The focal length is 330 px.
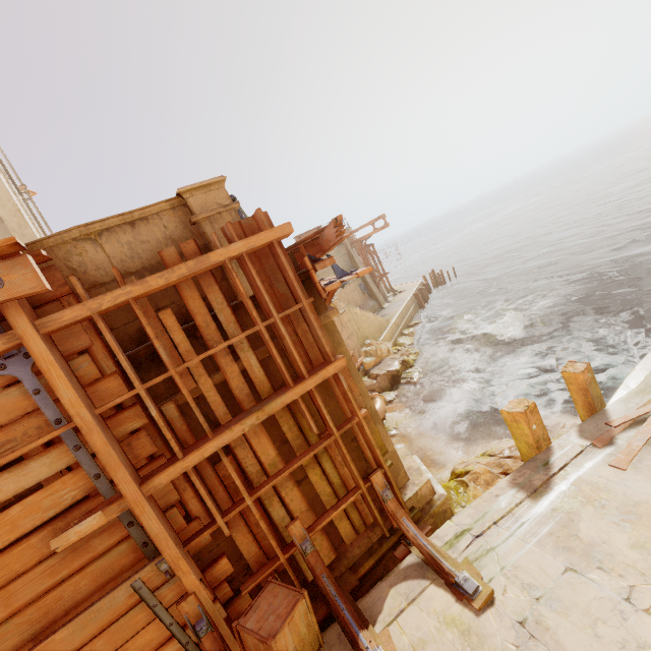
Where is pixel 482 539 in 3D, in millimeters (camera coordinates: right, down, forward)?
(2058, 2803, 4262)

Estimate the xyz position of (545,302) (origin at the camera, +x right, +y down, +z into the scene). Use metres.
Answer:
(12.17, -1.26, 17.98)

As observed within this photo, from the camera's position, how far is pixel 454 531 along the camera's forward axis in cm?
450

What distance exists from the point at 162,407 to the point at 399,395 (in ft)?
37.9

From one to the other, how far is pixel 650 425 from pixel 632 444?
703 mm

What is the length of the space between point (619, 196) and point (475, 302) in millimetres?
28512

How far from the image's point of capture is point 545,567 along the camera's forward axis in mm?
3691

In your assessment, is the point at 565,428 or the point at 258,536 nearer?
the point at 258,536

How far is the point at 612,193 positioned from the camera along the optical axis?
40.9 meters

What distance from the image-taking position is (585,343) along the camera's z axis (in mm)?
12898

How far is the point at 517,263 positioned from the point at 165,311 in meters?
33.3

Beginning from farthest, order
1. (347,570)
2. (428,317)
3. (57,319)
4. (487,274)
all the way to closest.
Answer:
1. (487,274)
2. (428,317)
3. (347,570)
4. (57,319)

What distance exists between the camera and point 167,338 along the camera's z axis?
12.1ft

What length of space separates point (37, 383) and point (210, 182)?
112 inches

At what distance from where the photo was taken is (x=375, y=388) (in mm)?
14242

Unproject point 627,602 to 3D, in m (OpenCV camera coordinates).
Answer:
(2.92, 2.68, 3.15)

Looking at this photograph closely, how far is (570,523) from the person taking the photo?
13.6ft

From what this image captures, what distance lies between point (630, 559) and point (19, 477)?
20.6 ft

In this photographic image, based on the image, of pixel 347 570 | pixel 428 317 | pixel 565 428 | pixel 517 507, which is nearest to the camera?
pixel 347 570

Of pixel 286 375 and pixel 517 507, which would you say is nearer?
pixel 286 375

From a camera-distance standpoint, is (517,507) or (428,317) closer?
(517,507)

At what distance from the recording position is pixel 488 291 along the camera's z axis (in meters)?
26.1

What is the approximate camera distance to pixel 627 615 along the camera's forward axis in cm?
305
